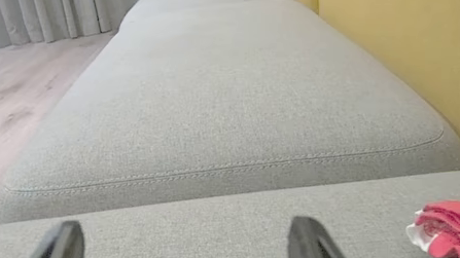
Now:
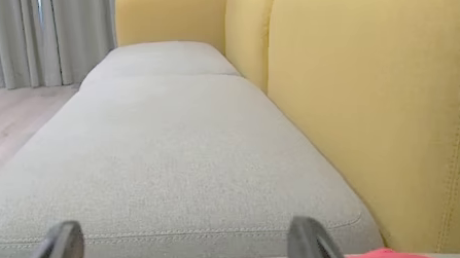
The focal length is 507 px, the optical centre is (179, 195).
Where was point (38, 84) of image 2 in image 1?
[77, 35]
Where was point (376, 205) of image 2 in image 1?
[458, 119]
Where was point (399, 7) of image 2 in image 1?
out of view
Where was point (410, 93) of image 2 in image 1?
out of view
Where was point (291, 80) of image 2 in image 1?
out of view
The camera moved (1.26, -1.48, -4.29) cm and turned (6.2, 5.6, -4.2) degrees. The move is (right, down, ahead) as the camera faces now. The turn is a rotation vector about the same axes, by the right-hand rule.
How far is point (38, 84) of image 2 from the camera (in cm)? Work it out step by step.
Same point in image 1: (77, 35)
Lens distortion: small
Without the rotation = (77, 35) rotated by (-6.2, -5.6, 4.2) degrees = (38, 82)
Disparity in y = 82 - 84 = -2 px, too small to triangulate
Depth by eye: about 365.9 cm
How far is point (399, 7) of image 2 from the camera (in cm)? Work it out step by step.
Same point in image 1: out of view, so can't triangulate
Depth by eye: about 63.0 cm
